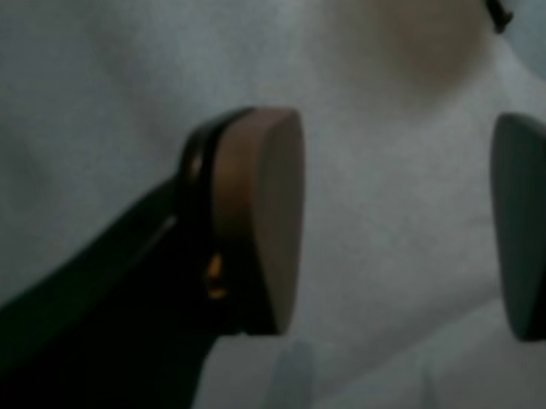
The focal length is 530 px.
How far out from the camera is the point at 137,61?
0.668ft

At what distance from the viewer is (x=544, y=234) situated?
0.08m

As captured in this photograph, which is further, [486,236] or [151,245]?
[486,236]

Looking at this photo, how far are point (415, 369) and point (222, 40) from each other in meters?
0.15

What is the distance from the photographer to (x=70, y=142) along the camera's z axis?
0.20 meters

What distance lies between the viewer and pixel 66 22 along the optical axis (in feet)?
0.66

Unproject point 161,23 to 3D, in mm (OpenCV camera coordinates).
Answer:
(-39, -67, 206)

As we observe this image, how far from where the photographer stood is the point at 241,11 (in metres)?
0.21

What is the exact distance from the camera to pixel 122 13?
20.4 cm

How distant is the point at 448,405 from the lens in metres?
0.21

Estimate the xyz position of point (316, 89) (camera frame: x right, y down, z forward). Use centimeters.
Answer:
(1.8, -4.7, 21.3)

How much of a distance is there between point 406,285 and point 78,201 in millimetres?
124

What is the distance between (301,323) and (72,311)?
0.14 m

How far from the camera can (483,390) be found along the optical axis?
212 millimetres

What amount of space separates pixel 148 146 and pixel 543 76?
0.18 m

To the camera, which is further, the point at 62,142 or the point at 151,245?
the point at 62,142

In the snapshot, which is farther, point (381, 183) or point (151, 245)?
point (381, 183)

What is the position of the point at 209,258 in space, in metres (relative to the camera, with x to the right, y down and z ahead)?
(-0.009, 0.008, 0.087)

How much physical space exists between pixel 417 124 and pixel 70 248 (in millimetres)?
138

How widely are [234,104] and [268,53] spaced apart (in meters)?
0.03

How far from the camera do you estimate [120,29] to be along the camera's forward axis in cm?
20.4
